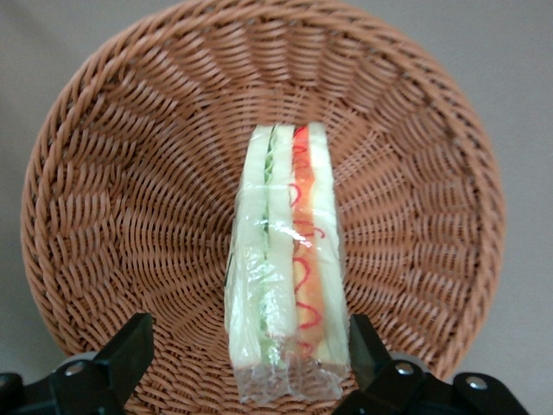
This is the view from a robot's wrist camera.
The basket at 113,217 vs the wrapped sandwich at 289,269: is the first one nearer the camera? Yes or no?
no
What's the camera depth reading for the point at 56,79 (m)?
0.236 metres
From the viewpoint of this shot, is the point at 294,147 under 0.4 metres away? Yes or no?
yes
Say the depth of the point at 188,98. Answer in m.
0.222 metres
